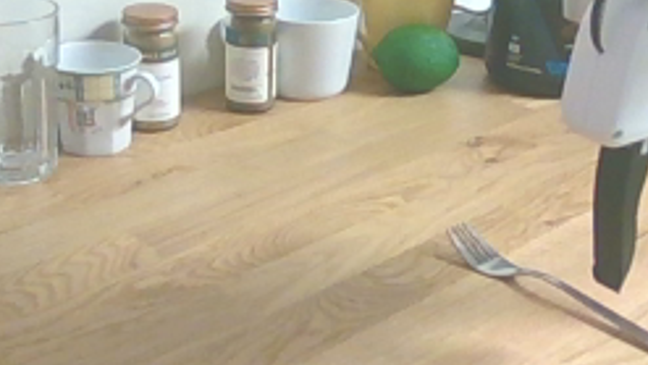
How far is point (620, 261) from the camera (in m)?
0.59
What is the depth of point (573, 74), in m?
0.53
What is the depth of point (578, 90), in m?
0.52
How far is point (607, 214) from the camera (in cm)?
58.3
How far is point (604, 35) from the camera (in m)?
0.51
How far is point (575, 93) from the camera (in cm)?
52.6
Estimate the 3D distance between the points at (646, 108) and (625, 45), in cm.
4.4
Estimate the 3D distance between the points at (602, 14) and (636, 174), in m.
0.10
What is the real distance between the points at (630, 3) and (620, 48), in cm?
2.2
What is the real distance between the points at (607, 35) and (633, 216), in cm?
11.7
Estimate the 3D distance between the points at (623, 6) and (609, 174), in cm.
10.7
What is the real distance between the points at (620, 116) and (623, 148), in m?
0.04
